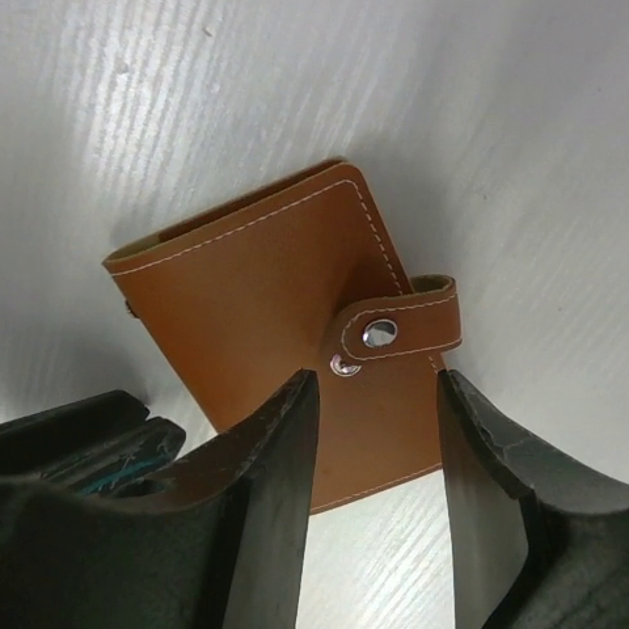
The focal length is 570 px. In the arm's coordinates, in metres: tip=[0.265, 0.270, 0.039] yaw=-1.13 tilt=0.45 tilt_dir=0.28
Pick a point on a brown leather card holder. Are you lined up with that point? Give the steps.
Brown leather card holder: pixel (267, 287)
Where the gripper would land: (374, 364)
Gap right in the image ≈ -0.028 m
Gap up in the image ≈ 0.020 m
Image right, in the arm's axes = (cos(yaw), sin(yaw)) = (cos(-1.13), sin(-1.13)) = (0.427, -0.904)
Image up, in the arm's axes = (-sin(yaw), cos(yaw)) = (0.904, 0.427)
Move = gap right × image right + gap up × image up = -0.028 × (0.427, -0.904) + 0.020 × (0.904, 0.427) = (0.006, 0.034) m
New position = tip + move = (0.265, 0.270) + (0.006, 0.034) = (0.271, 0.304) m
Length of the move = √(0.006² + 0.034²) = 0.035 m
Lined up (within 0.02 m)? 0.035 ≥ 0.02, so no
